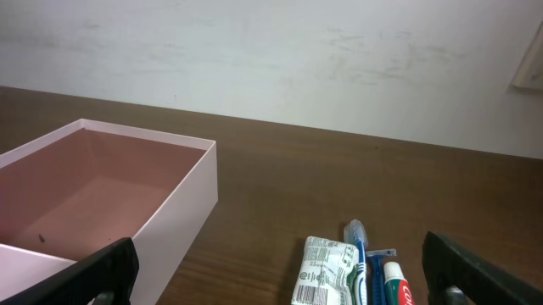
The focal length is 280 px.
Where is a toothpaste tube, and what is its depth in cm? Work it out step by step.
Pixel: (396, 286)
Opposite edges: (385, 284), (407, 282)
Size in pixels = sqrt((407 - 385)^2 + (284 - 282)^2) = 22 px
Real size: about 2.1 cm
Depth = focal length * real size / size in pixels = 280 * 2.1 / 22 = 26.7 cm
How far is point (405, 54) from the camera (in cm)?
52.4
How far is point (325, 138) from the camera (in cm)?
58.4
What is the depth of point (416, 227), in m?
0.363
